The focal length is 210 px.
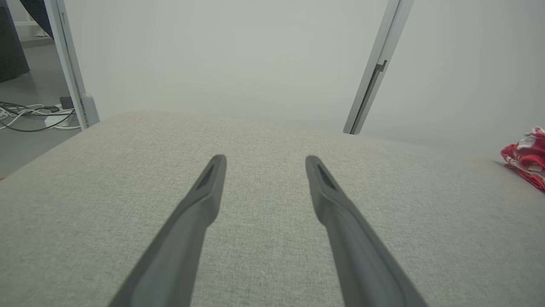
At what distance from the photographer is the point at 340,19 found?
605 mm

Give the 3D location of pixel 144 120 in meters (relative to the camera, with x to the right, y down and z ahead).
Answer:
(-0.252, -0.046, 0.410)

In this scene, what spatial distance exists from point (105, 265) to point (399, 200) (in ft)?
1.086

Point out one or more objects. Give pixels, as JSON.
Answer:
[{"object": "garment", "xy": [527, 156]}]

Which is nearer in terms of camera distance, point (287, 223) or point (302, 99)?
point (287, 223)

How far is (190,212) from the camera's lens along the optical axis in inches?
2.82

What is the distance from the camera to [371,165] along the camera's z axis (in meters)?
0.348

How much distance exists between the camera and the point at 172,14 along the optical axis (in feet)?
2.049

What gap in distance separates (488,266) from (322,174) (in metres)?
0.269

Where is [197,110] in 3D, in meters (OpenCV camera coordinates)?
(-0.277, -0.127, 0.777)

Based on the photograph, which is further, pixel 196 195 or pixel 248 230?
pixel 248 230

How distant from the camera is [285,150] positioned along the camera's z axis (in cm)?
35.8

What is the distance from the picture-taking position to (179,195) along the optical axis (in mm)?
241

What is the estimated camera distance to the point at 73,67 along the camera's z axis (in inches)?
29.07

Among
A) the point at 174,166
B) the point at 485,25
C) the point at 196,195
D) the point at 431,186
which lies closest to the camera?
the point at 196,195

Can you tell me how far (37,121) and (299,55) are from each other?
1.443 meters

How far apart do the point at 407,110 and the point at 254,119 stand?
542mm

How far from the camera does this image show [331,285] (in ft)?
0.589
